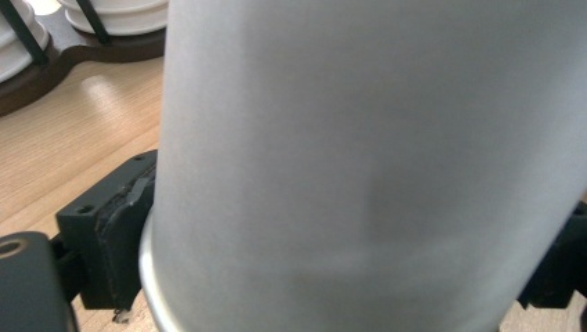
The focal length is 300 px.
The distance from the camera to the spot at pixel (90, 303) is 6.9 cm.
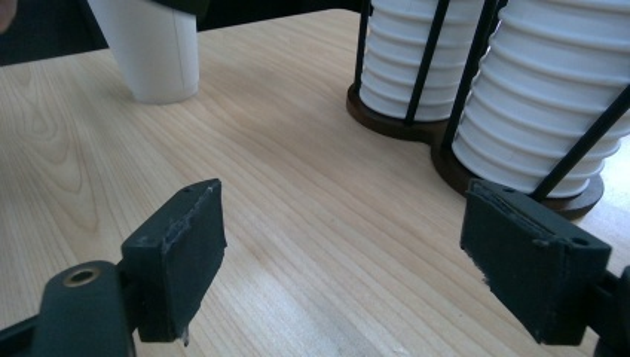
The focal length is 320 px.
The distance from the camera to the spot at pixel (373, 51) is 24.7 cm.
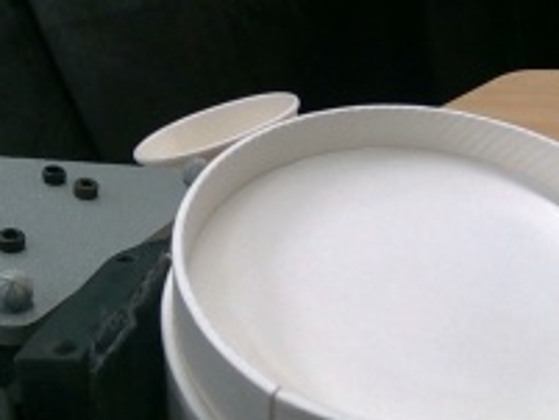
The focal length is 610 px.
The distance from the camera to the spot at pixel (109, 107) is 115.6 cm.
